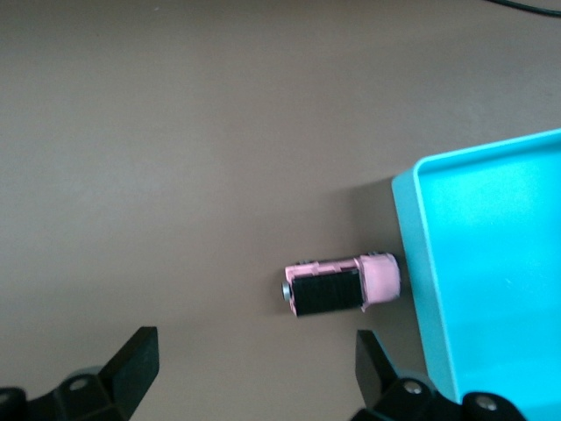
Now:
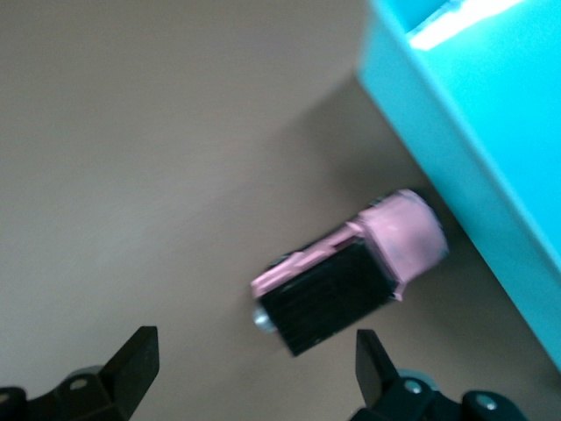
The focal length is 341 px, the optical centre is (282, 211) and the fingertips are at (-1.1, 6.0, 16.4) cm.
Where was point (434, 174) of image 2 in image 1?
[408, 252]
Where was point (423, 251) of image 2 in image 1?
[386, 290]
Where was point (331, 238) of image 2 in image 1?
[340, 262]
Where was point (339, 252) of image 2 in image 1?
[343, 272]
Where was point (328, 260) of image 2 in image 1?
[336, 274]
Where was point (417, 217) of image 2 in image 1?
[390, 271]
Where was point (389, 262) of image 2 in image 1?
[366, 289]
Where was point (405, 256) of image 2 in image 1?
[375, 289]
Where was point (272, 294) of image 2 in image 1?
[298, 279]
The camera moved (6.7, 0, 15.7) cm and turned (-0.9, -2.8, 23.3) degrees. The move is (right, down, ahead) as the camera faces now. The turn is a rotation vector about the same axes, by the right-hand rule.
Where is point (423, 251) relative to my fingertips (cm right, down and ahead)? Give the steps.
In image 1: (386, 290)
Lens distortion: small
With the camera's turn undone = (386, 290) rotated by (0.9, 2.8, -23.3) degrees = (426, 234)
Parallax in y = 234 - 251 = -17 px
Pixels from centre = 234 - 211 = 23 px
Depth = (focal length * move down - pixels from centre * move ahead) / parallax = (341 * 0 - 23 * 15.7) / (-17) = (0 - 361.1) / (-17) = -361.1 / (-17) = 21.2 cm
Right of the camera = (x - centre x) * depth / focal length = (423 - 282) * 21.2 / 341 = 8.8 cm
Down from the camera = (y - centre y) * depth / focal length = (251 - 211) * 21.2 / 341 = 2.5 cm
From the fingertips = (right, down, depth) - fingertips = (8.8, 2.5, 21.2) - (-1.1, 6.0, 16.4) = (9.9, -3.5, 4.8) cm
If I closed now, would that point be between the fingertips? no
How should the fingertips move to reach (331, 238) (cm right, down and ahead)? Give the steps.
In image 1: (340, 262)
Lens distortion: small
With the camera's turn undone = (340, 262) rotated by (0.9, 2.8, -23.3) degrees = (371, 227)
Parallax in x = 371 - 331 = 40 px
Pixels from centre = 371 - 282 = 89 px
Depth = (focal length * move right - pixels from centre * move ahead) / parallax = (341 * 6.7 - 89 * 15.7) / 40 = (2284.7 - 1397.3) / 40 = 887.4 / 40 = 22.2 cm
Right of the camera = (x - centre x) * depth / focal length = (331 - 282) * 22.2 / 341 = 3.2 cm
Down from the camera = (y - centre y) * depth / focal length = (238 - 211) * 22.2 / 341 = 1.8 cm
From the fingertips = (right, down, depth) - fingertips = (3.2, 1.8, 22.2) - (-1.1, 6.0, 16.4) = (4.3, -4.2, 5.8) cm
If I closed now, would that point be between the fingertips? no
